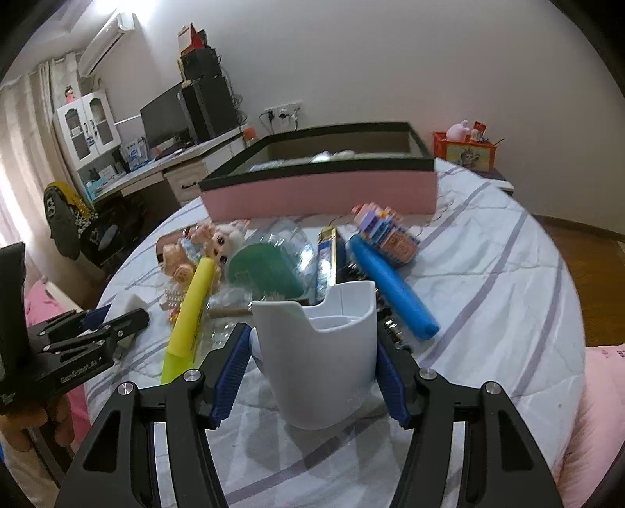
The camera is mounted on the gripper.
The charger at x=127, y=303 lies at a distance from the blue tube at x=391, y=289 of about 215 millimeters.
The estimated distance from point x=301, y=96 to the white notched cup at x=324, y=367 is 1448 millimeters.
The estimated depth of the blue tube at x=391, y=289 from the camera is 136 millimeters.
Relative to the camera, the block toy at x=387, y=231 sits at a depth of 153 millimeters.
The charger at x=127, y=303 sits 171 millimeters from the camera.
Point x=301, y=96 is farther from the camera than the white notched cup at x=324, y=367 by 1039 millimeters.
